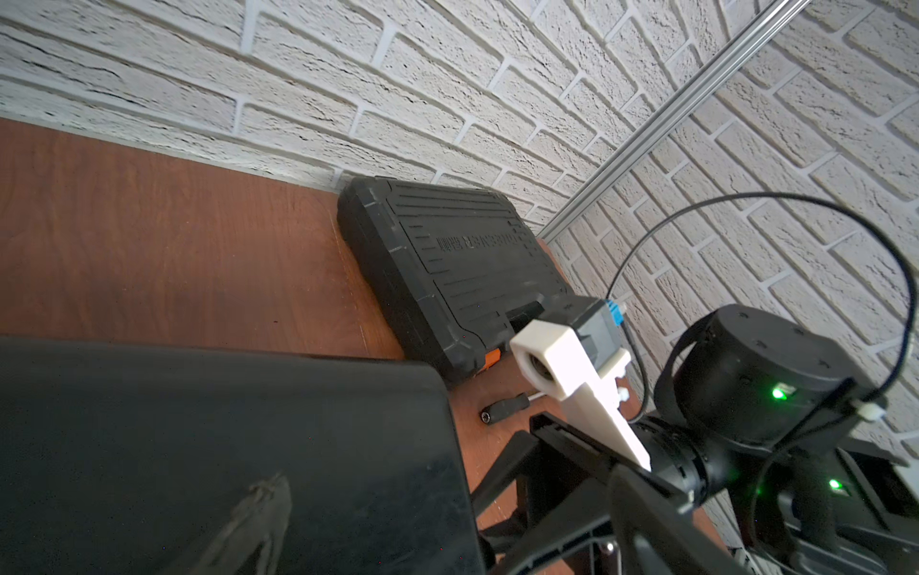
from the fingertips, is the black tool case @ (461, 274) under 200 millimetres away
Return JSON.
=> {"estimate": false}
